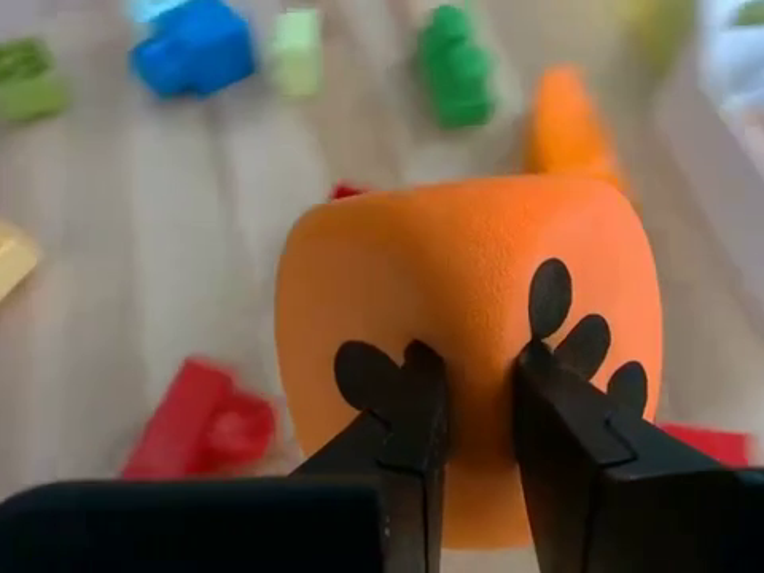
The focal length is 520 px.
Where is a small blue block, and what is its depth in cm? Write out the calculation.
Pixel: (196, 54)
Endpoints: (140, 75), (247, 25)
Apparent size = sqrt((247 - 140)^2 + (75 - 25)^2) = 118 px
True size ≈ 6.0 cm
Distance = focal length * true size / apparent size = 520 * 6.0 / 118 = 26.4 cm
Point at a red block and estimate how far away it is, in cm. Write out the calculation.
Pixel: (210, 427)
Endpoints: (155, 412), (243, 464)
Apparent size = sqrt((243 - 155)^2 + (464 - 412)^2) = 102 px
True size ≈ 3.6 cm
Distance = focal length * true size / apparent size = 520 * 3.6 / 102 = 18.4 cm
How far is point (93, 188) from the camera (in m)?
0.251
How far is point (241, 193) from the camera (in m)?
0.261
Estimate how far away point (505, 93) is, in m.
0.319
